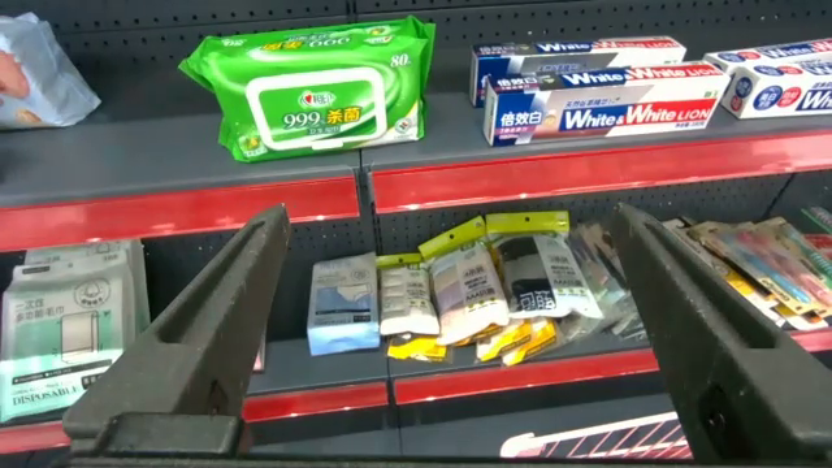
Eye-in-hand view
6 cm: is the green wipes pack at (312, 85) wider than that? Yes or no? Yes
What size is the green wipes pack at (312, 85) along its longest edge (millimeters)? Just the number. 189
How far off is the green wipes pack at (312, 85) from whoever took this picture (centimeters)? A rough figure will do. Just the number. 37
